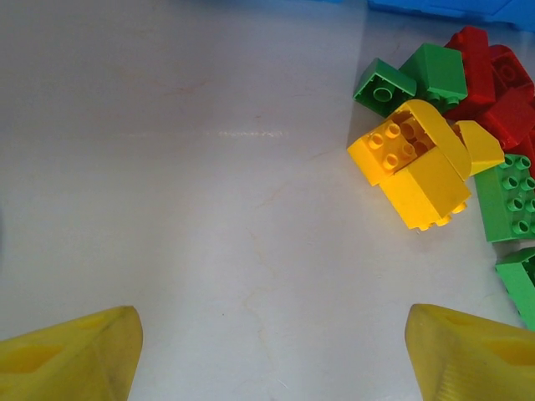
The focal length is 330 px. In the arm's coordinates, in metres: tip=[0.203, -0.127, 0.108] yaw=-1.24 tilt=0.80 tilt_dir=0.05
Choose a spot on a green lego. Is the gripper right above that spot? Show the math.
Green lego: at (385, 88)
Where the gripper would land: (226, 314)
Error right in the image ≈ 0.100 m
Error up in the image ≈ 0.144 m
Image right, in the arm's axes = (cos(yaw), sin(yaw)) = (cos(-1.24), sin(-1.24)) = (0.325, -0.946)
Image up, in the arm's axes = (-sin(yaw), cos(yaw)) = (0.946, 0.325)
Move = error right · image right + error up · image up = 0.100 · (0.325, -0.946) + 0.144 · (0.946, 0.325) = (0.169, -0.048) m
Goal = tip + move = (0.203, -0.127) + (0.169, -0.048) = (0.372, -0.175) m
Distance to move = √(0.169² + (-0.048)²) = 0.176 m
Lined up (within 0.02 m)? 0.176 ≥ 0.02, so no
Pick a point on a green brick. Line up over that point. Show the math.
Green brick: at (506, 185)
Where the gripper would land: (226, 314)
Error right in the image ≈ 0.190 m
Error up in the image ≈ 0.081 m
Image right, in the arm's axes = (cos(yaw), sin(yaw)) = (cos(-1.24), sin(-1.24)) = (0.325, -0.946)
Image up, in the arm's axes = (-sin(yaw), cos(yaw)) = (0.946, 0.325)
Move = error right · image right + error up · image up = 0.190 · (0.325, -0.946) + 0.081 · (0.946, 0.325) = (0.138, -0.153) m
Goal = tip + move = (0.203, -0.127) + (0.138, -0.153) = (0.341, -0.280) m
Distance to move = √(0.138² + (-0.153)²) = 0.206 m
Already lined up (within 0.02 m)? 0.206 ≥ 0.02, so no
